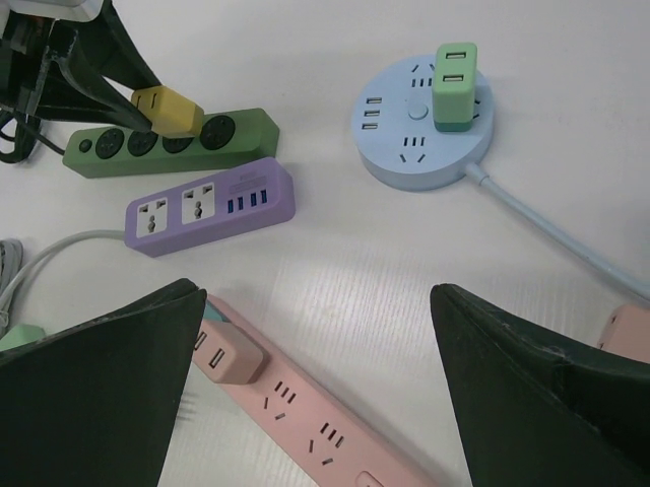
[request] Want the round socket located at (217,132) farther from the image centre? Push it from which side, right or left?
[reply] right
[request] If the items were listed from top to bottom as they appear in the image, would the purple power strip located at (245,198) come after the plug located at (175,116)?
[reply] yes
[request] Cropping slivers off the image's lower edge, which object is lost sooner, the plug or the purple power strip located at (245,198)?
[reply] the purple power strip
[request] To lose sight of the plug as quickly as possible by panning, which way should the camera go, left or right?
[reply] right
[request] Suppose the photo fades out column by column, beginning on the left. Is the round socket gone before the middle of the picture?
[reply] yes
